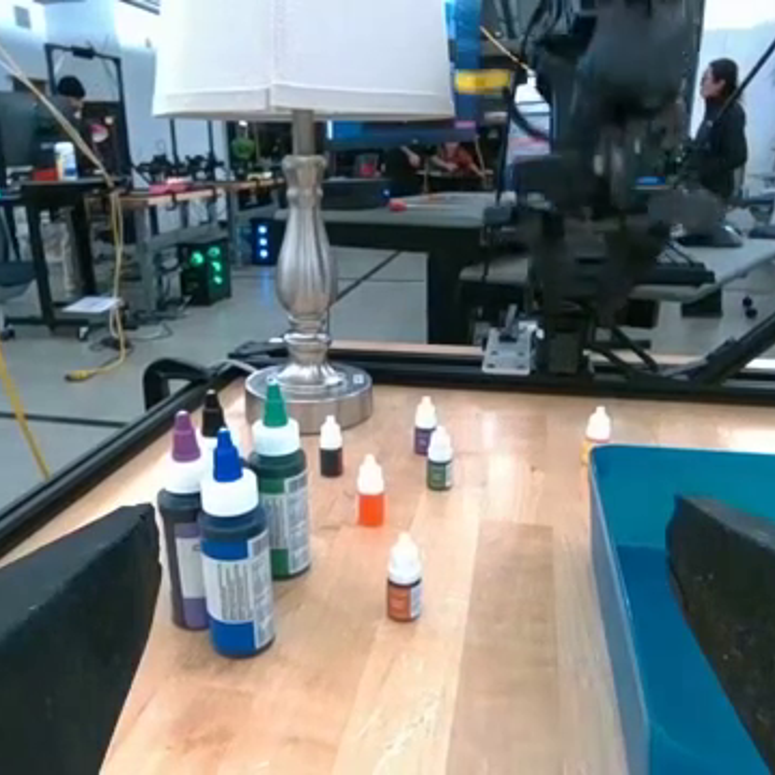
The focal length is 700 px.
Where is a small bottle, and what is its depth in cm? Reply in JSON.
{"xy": [407, 569], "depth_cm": 38.4}
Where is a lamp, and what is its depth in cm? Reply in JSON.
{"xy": [263, 61], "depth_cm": 47.0}
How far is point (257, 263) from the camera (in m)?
5.29
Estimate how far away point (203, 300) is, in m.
4.58
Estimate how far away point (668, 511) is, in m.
0.42
